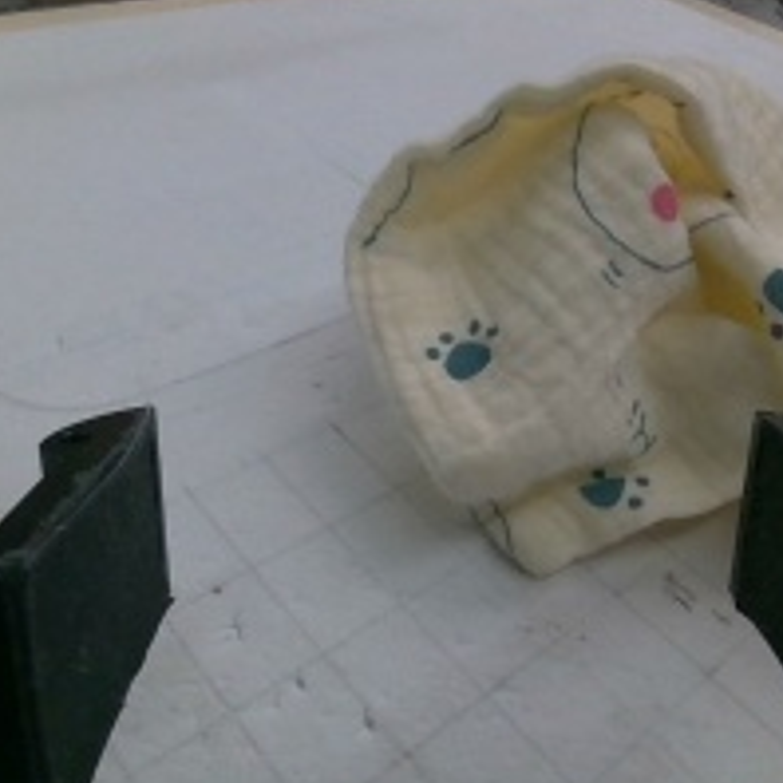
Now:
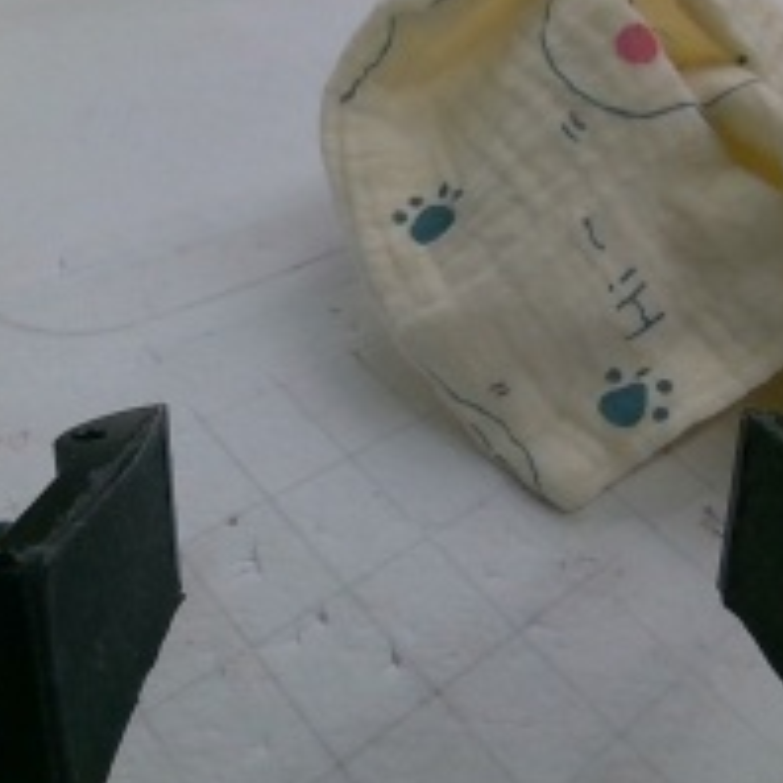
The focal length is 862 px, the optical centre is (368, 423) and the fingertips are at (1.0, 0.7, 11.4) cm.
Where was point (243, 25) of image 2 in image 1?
[241, 112]
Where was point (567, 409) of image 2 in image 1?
[548, 485]
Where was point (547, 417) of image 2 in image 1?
[528, 490]
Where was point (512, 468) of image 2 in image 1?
[487, 532]
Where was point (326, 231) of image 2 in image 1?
[311, 311]
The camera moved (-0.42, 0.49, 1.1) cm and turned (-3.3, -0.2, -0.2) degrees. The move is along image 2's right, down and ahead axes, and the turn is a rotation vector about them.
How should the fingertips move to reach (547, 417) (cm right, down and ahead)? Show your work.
Match in image 1: (528, 490)
Lens distortion: small
With the camera's turn undone = (528, 490) rotated by (3.3, 0.2, 0.2) degrees = (531, 441)
Disparity in y = 441 − 417 = 24 px
Pixels from centre = 441 − 423 = 18 px
Depth = (focal length × move down − pixels from centre × move ahead) / disparity = (862 × 0.49 − 18 × 1.1) / 24 = (422.38 − 19.8) / 24 = 402.58 / 24 = 16.8 cm
Right of the camera = (x − centre x) × depth / focal length = (547 − 368) × 16.8 / 862 = 3.5 cm
Down from the camera = (y − centre y) × depth / focal length = (417 − 423) × 16.8 / 862 = -0.1 cm
From the fingertips = (right, down, depth) − fingertips = (3.5, -0.1, 16.8) − (1.0, 0.7, 11.4) = (2.5, -0.8, 5.4) cm
Would the fingertips close on that exact spot? no
